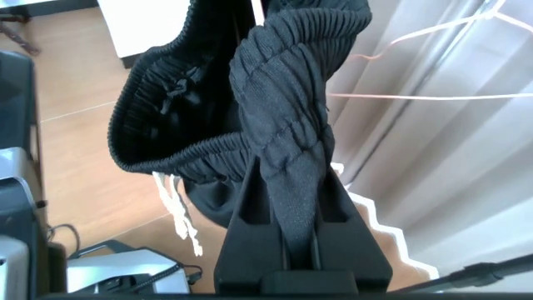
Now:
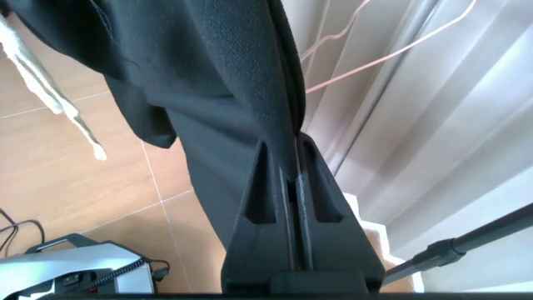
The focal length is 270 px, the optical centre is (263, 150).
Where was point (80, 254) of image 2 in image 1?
[119, 260]
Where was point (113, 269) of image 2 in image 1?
[151, 274]
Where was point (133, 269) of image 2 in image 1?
[170, 274]
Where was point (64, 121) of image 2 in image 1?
[90, 127]
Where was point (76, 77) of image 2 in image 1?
[98, 83]
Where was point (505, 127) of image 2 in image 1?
[529, 148]
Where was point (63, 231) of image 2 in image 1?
[96, 235]
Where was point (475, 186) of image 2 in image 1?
[495, 200]
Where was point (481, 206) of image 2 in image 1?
[502, 219]
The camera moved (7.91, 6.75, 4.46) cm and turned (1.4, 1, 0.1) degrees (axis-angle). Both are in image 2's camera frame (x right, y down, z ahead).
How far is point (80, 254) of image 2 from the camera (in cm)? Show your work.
Match in image 1: (119, 260)
Lens distortion: small
Corrected for the turn = (119, 260) rotated by (-1.4, -1, -0.1) degrees = (112, 269)
Shift in x = 112 - 80 = 32 px
Pixels from centre = 112 - 263 = -151 px
Depth = (focal length · move right - pixels from centre · move ahead) / shift = (270 · 7.91 - (-151) · 4.46) / 32 = (2135.7 - (-673.46)) / 32 = 2809.16 / 32 = 87.8 cm
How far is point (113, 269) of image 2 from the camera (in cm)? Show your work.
Match in image 1: (151, 274)
Lens distortion: small
Corrected for the turn = (151, 274) rotated by (-1.4, -1, -0.1) degrees = (144, 283)
Shift in x = 144 - 113 = 31 px
Pixels from centre = 144 - 263 = -119 px
Depth = (focal length · move right - pixels from centre · move ahead) / shift = (270 · 7.91 - (-119) · 4.46) / 31 = (2135.7 - (-530.74)) / 31 = 2666.44 / 31 = 86.0 cm
